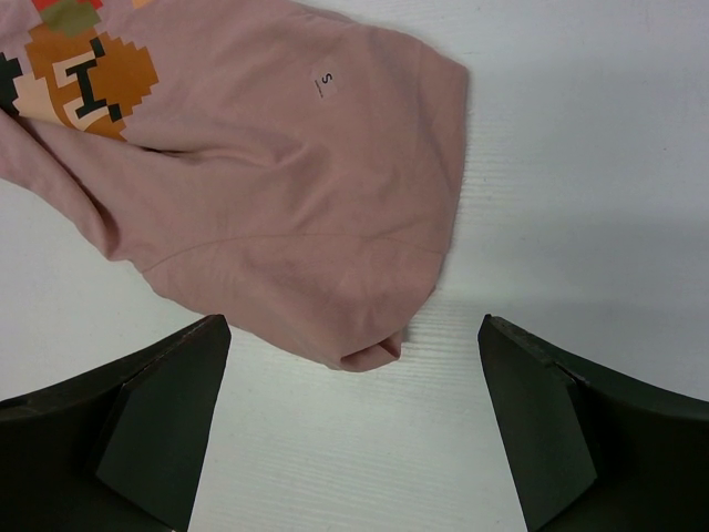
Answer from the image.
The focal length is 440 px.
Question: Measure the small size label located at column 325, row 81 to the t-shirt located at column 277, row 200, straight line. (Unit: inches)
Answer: I get 3.1 in.

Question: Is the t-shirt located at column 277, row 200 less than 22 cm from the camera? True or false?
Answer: False

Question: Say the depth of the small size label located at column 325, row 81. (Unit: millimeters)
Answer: 266 mm.

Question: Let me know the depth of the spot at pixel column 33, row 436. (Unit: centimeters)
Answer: Looks like 6.1 cm.

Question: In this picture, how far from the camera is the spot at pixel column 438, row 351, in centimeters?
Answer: Somewhere near 26.8 cm.

